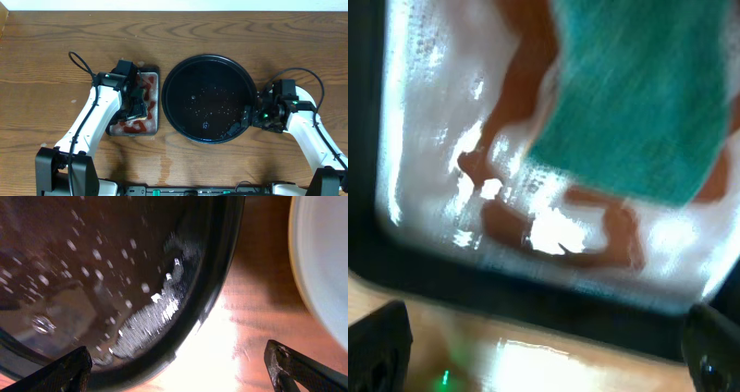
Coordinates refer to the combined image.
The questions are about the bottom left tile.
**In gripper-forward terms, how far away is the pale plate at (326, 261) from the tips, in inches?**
0.8 inches

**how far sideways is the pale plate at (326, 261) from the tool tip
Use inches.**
3.3 inches to the right

